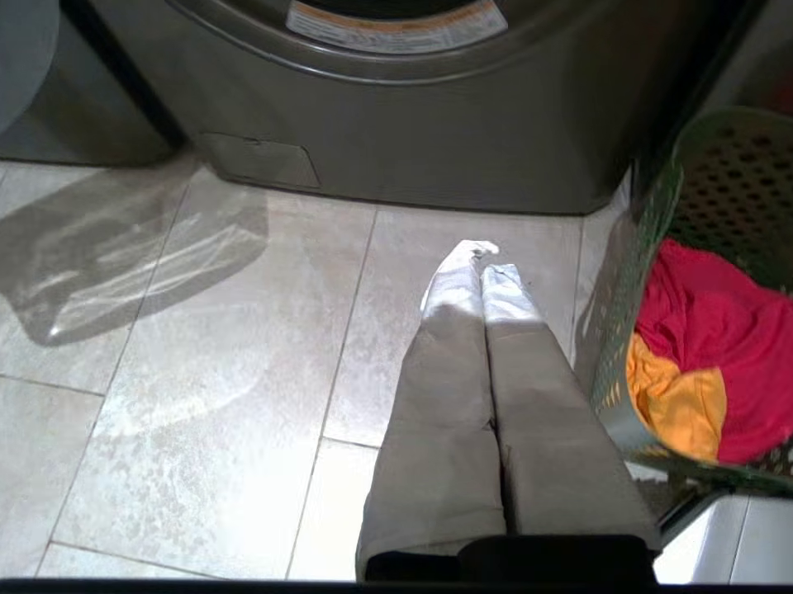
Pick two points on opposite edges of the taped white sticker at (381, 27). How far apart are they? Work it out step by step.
Real size ≈ 24.3 cm
Edges: (287, 27), (507, 27)
Apparent size = 507 − 287 = 220 px
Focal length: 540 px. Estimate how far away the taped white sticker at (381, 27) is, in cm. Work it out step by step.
Distance = focal length × real size ÷ apparent size = 540 × 24.3 ÷ 220 = 59.6 cm
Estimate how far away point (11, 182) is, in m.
0.933
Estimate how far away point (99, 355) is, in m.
0.819
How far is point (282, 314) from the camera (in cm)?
82.7
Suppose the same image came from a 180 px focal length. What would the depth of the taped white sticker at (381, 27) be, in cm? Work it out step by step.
Distance = focal length × real size ÷ apparent size = 180 × 24.3 ÷ 220 = 19.9 cm
